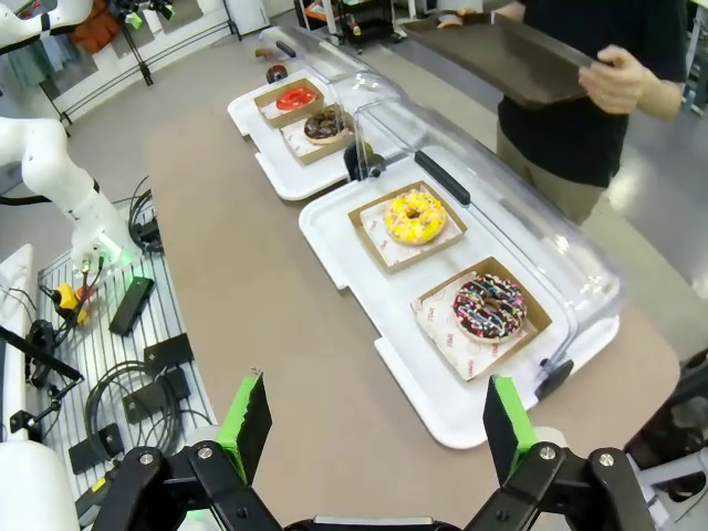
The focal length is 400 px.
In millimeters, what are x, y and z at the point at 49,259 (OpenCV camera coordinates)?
(-2097, -110, 2186)

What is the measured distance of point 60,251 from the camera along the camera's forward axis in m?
2.210

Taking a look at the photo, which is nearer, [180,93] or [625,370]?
[625,370]

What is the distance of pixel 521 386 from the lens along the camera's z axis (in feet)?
1.489

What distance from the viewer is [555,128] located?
2.455ft

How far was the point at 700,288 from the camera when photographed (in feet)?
4.453

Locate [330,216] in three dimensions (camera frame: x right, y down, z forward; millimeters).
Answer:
(-41, -98, 662)

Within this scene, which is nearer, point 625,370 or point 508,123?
point 625,370

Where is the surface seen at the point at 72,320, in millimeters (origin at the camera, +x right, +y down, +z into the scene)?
(-674, 107, 787)

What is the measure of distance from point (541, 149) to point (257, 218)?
644 millimetres

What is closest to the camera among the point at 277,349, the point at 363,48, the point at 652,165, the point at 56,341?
the point at 277,349

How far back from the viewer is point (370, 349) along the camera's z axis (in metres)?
0.532

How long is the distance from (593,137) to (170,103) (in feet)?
10.564

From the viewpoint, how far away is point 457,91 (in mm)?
2373

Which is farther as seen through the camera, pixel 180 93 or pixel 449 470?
pixel 180 93

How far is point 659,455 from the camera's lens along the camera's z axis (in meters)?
0.917

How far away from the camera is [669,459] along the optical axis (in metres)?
0.866

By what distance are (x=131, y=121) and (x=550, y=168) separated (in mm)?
3340

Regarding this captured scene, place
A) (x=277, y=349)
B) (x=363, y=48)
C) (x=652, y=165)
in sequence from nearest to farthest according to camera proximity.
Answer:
1. (x=277, y=349)
2. (x=652, y=165)
3. (x=363, y=48)

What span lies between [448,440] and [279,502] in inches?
8.62

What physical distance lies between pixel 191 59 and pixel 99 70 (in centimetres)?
100.7

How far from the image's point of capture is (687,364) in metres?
1.093

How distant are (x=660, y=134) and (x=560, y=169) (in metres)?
1.941
